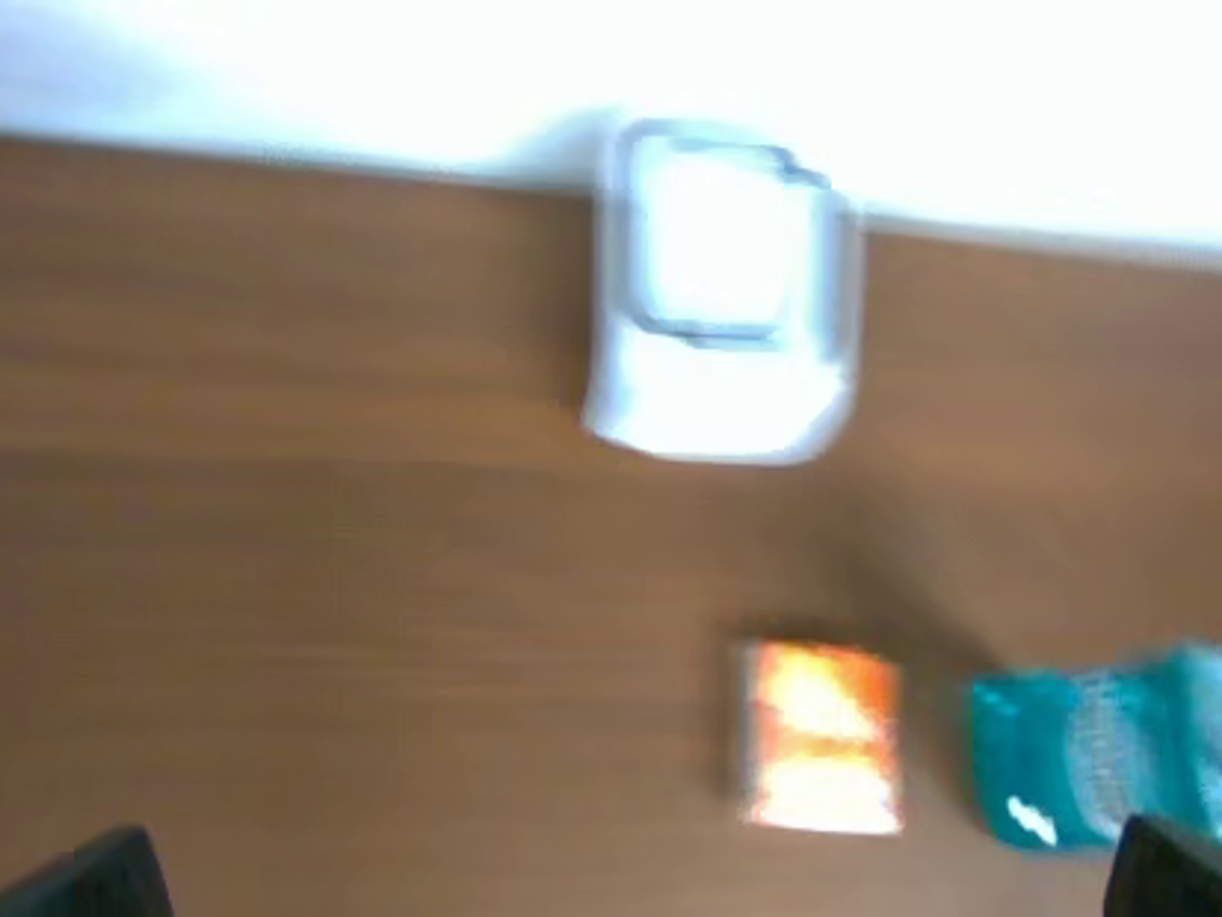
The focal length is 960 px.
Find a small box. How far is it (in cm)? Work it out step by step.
Location: (824, 690)
Opposite edges: (822, 646), (822, 829)
Span in pixels = 829 − 646 = 183 px
Physical span ≈ 7.6 cm
Depth = focal length × physical span ÷ span in pixels = 960 × 7.6 ÷ 183 = 39.9 cm
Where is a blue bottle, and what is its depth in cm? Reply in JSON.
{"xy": [1164, 735], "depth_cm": 33.3}
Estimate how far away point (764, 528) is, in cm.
45.4
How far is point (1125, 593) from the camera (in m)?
0.484
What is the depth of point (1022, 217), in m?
0.535
